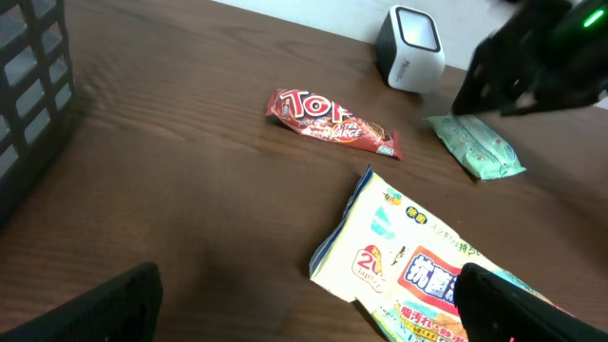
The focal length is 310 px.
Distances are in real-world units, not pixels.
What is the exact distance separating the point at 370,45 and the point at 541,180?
1.196 ft

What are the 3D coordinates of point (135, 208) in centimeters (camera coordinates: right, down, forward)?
(-12.9, 2.8, 23.3)

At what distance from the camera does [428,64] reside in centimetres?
45.9

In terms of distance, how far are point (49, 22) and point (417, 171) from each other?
0.353m

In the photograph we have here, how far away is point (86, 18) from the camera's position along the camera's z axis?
1.232ft

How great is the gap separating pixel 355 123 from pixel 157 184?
212 millimetres

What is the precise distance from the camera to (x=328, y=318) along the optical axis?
0.724 feet

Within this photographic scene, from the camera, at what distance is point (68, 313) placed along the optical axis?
6.3 centimetres

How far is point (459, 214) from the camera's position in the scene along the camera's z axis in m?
0.339

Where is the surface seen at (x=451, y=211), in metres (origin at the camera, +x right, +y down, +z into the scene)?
(0.161, 0.044, 0.338)

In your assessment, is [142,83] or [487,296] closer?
[487,296]

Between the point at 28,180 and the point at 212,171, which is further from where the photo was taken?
the point at 212,171

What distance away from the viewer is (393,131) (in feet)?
1.315

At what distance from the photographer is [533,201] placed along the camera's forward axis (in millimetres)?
398

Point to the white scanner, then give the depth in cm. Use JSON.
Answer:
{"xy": [409, 47], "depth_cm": 44.5}

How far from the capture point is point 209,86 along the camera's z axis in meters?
0.358

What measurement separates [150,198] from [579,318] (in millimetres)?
403

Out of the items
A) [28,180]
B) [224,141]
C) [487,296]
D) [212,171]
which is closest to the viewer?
[487,296]
